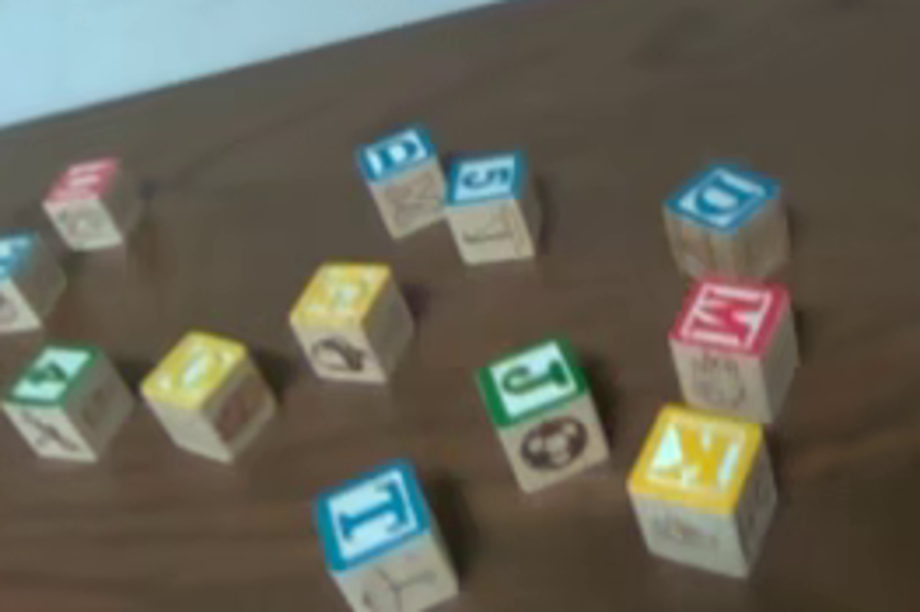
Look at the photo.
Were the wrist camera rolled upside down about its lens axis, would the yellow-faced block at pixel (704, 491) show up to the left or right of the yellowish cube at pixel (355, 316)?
left
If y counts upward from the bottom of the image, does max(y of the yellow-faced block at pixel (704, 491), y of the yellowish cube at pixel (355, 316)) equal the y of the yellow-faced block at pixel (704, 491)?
no
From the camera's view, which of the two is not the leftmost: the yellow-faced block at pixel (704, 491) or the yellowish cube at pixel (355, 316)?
the yellow-faced block
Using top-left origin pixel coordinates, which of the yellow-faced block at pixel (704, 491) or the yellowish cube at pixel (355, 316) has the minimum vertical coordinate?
the yellowish cube
